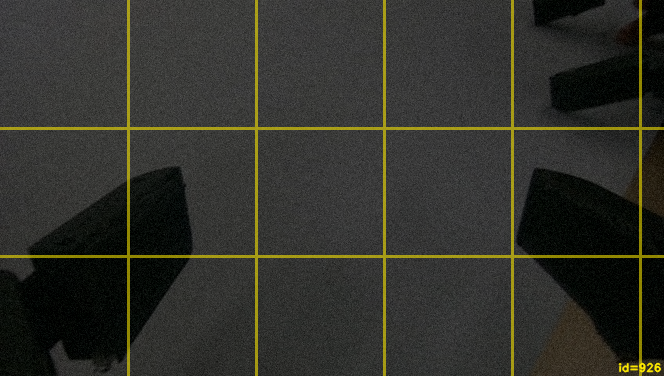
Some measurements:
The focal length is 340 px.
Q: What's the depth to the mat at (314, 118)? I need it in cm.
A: The distance from the camera to the mat at (314, 118) is 18.5 cm.
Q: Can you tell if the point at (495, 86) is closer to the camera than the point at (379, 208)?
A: no
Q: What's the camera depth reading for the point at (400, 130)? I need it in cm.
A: From where the picture was taken, the point at (400, 130) is about 18.5 cm away.
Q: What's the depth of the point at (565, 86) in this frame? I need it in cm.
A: The z-distance from the camera to the point at (565, 86) is 18.3 cm.
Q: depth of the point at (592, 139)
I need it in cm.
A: From the lens, the point at (592, 139) is about 18.9 cm away.
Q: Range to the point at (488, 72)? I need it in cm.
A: The scene depth at the point at (488, 72) is 21.6 cm.
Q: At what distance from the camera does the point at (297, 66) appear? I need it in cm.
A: In this image, the depth of the point at (297, 66) is roughly 20.8 cm.
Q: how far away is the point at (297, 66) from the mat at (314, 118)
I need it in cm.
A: The Euclidean distance from the mat at (314, 118) to the point at (297, 66) measures 4.4 cm.
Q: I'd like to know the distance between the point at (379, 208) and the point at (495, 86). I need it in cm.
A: As the crow flies, the point at (379, 208) to the point at (495, 86) is 11.8 cm.
